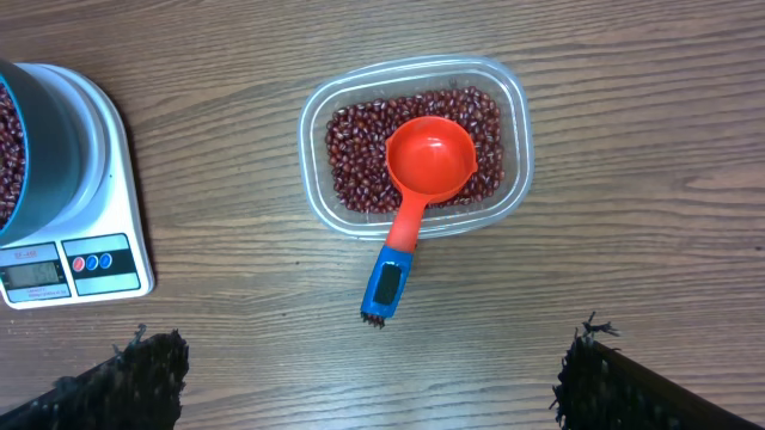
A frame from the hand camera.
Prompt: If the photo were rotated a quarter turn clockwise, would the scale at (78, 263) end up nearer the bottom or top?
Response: Top

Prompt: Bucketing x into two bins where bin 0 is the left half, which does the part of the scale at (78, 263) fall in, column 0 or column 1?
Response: Column 0

